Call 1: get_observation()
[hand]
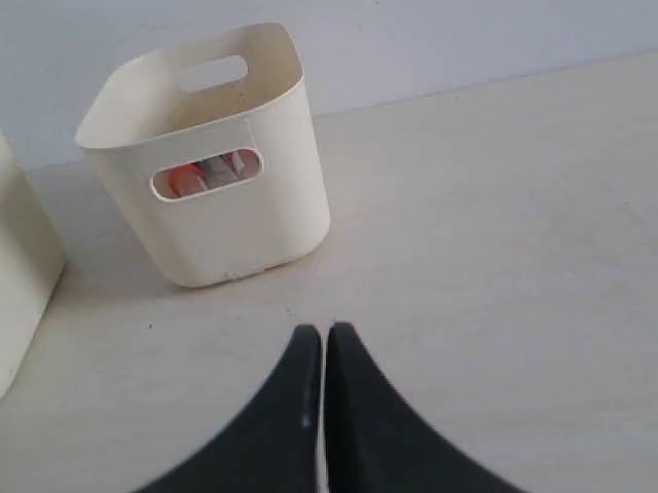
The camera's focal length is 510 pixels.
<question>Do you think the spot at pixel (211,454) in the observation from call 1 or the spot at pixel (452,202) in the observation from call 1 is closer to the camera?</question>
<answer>the spot at pixel (211,454) in the observation from call 1</answer>
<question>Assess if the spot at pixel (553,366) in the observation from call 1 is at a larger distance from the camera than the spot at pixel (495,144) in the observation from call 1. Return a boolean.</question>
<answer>false</answer>
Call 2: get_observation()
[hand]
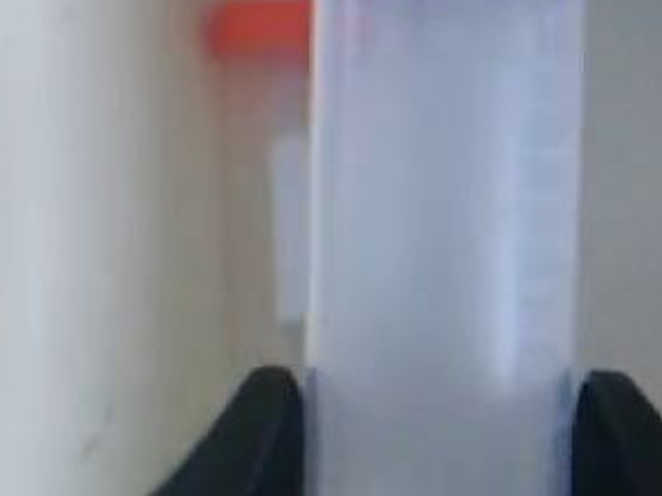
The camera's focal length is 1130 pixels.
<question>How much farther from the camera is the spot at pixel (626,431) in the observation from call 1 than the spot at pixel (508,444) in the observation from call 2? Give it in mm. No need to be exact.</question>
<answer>141 mm</answer>
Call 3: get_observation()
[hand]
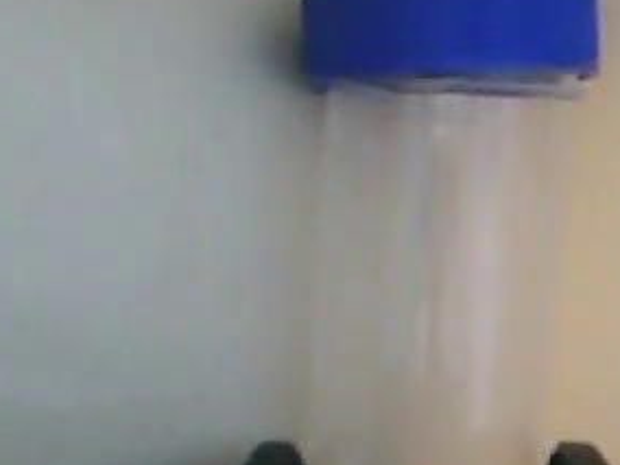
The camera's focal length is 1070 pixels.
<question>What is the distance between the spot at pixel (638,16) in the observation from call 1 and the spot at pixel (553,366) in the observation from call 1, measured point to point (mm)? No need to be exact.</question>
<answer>about 489 mm</answer>
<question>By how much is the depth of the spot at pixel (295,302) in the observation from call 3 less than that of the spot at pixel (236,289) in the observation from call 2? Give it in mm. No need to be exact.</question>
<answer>149 mm</answer>
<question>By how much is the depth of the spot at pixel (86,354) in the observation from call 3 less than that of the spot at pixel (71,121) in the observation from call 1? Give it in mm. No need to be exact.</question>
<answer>594 mm</answer>
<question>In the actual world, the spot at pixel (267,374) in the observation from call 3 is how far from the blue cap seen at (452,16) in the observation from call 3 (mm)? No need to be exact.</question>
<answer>about 48 mm</answer>
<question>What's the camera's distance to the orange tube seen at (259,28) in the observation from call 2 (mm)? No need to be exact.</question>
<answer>about 271 mm</answer>
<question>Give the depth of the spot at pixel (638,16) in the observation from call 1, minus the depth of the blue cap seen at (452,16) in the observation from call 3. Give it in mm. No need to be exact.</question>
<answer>486 mm</answer>
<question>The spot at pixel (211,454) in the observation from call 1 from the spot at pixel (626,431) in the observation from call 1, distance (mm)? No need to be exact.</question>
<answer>about 263 mm</answer>
